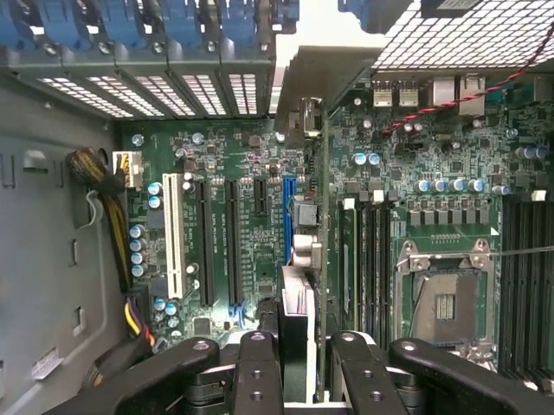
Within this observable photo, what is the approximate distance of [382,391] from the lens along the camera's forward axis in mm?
78

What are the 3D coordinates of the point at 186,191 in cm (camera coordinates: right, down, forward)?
(-6.2, -1.4, 23.6)

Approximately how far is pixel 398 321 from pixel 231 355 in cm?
18.6

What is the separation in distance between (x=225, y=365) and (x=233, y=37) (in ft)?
0.37

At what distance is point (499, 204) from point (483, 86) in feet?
0.30

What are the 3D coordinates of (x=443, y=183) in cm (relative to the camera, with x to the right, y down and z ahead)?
(12.0, -2.0, 24.3)

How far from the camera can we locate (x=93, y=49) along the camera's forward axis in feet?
0.42

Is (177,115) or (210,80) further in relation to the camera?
(177,115)

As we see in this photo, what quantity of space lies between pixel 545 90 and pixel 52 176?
302mm

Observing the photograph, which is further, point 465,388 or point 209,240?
point 209,240

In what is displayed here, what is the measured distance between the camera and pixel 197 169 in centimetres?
24.1

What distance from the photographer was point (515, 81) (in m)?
0.23

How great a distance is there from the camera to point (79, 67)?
0.13 m

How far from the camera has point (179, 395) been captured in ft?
0.30

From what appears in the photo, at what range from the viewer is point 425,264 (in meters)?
0.25

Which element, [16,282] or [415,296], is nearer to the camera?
[16,282]

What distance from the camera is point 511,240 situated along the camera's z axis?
25.2 centimetres

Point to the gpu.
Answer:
[299, 259]
